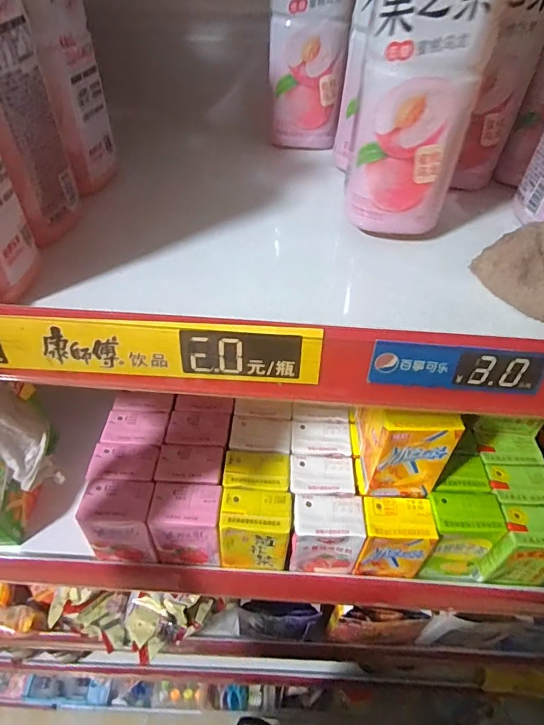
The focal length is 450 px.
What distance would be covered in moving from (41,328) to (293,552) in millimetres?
333

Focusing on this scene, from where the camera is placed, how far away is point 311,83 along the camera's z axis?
34.5cm

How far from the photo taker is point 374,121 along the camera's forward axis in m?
0.241

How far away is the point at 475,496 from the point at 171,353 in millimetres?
357

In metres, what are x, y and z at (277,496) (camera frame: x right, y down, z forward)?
(0.005, 0.127, 0.430)

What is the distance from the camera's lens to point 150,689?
1089 mm

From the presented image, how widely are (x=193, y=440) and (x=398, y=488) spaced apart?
8.25 inches

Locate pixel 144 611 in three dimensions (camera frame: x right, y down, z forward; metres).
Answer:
(-0.182, 0.356, 0.648)

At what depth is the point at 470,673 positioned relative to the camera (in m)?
0.878

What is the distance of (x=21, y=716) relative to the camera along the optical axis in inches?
45.22

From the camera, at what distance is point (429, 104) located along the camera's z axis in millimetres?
228

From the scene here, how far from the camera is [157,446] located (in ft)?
1.522

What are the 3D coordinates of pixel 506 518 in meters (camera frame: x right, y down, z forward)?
(0.219, 0.146, 0.424)

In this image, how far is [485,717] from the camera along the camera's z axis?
105.8 centimetres

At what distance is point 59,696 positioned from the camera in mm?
1079

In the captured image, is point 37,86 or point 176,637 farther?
point 176,637

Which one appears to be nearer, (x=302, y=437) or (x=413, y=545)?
(x=413, y=545)

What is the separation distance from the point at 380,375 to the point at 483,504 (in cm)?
29.4

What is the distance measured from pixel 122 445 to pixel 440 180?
370 millimetres

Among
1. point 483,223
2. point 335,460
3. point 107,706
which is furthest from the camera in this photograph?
point 107,706

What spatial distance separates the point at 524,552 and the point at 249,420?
293 millimetres

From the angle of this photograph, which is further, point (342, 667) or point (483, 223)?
point (342, 667)

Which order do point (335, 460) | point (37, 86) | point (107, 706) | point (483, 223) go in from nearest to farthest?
1. point (37, 86)
2. point (483, 223)
3. point (335, 460)
4. point (107, 706)
